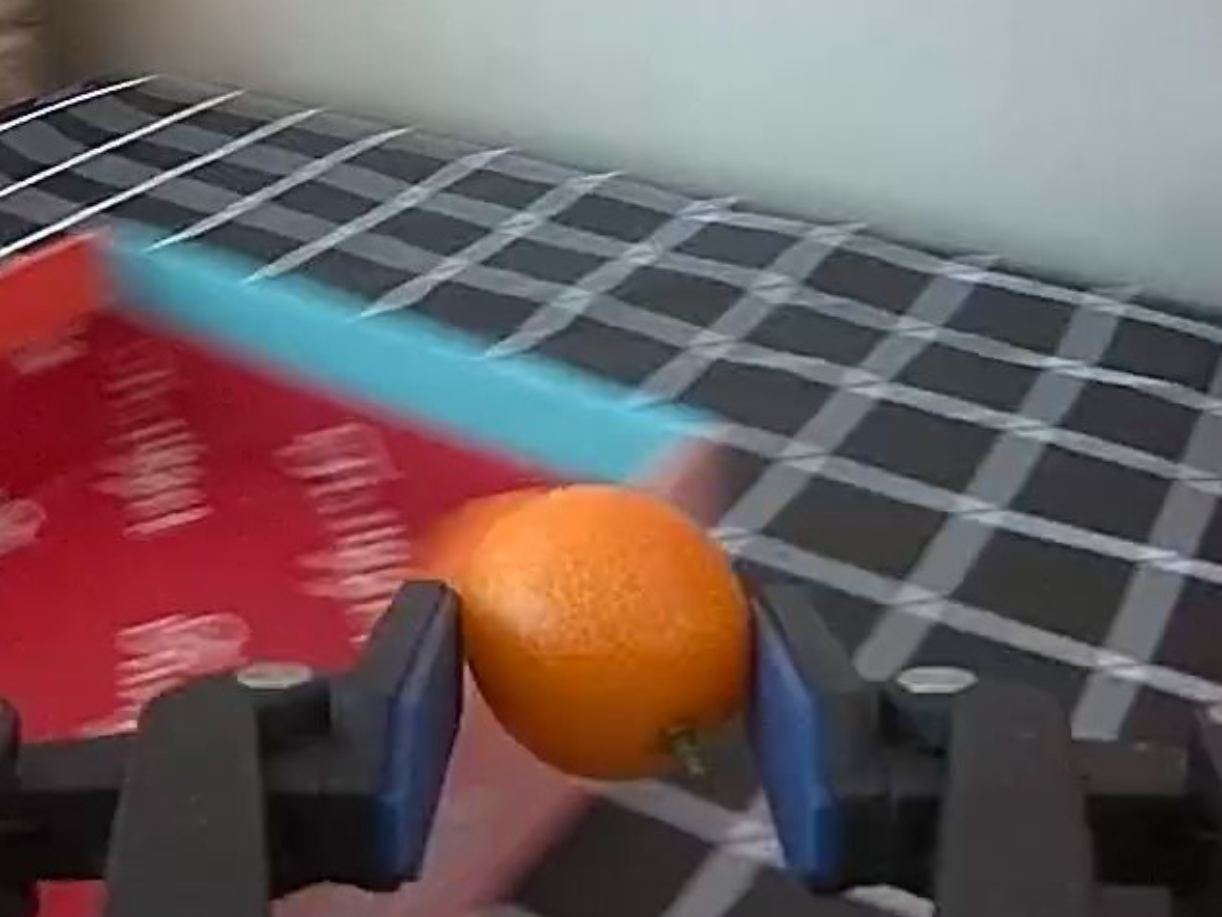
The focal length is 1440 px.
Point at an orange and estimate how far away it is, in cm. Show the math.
Pixel: (601, 618)
Edge pixels: (539, 495), (669, 756)
Apparent size = √((669 − 539)² + (756 − 495)²) = 292 px
Physical size ≈ 2.6 cm
Depth = focal length × physical size / apparent size = 1440 × 2.6 / 292 = 12.8 cm
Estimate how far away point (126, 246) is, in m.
0.324
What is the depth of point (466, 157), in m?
0.519
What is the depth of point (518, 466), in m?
0.278
